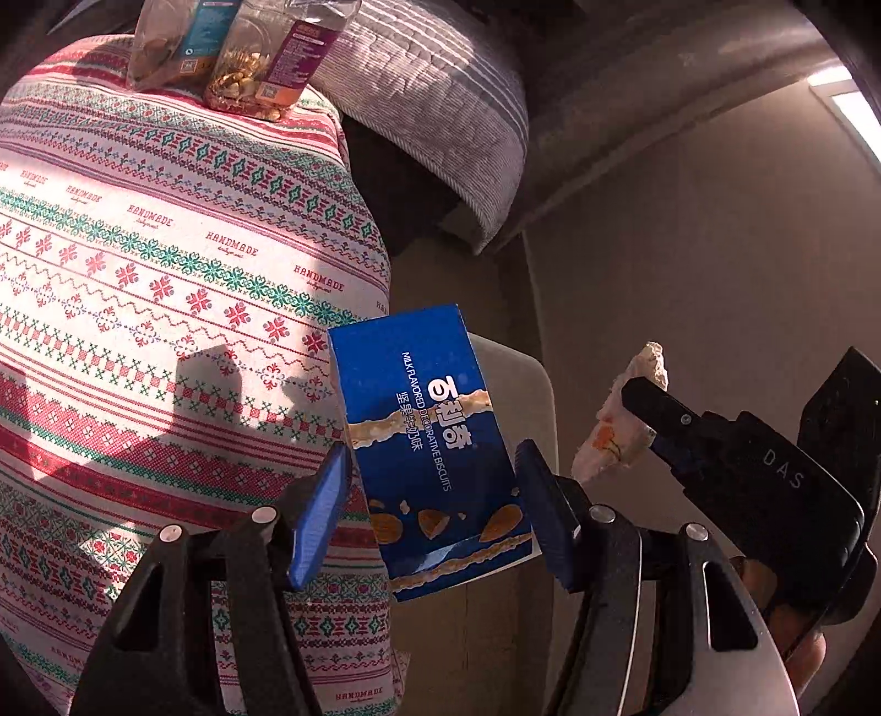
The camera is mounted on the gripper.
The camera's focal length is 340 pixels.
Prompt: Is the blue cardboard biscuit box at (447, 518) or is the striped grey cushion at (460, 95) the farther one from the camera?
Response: striped grey cushion

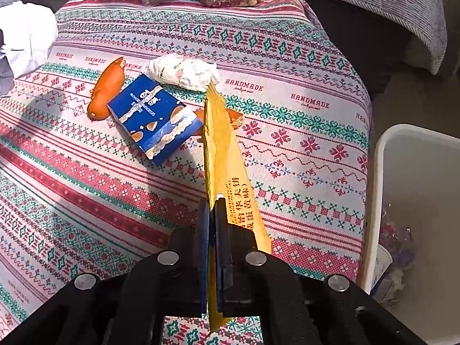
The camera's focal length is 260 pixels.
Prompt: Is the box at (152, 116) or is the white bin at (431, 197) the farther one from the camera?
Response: white bin

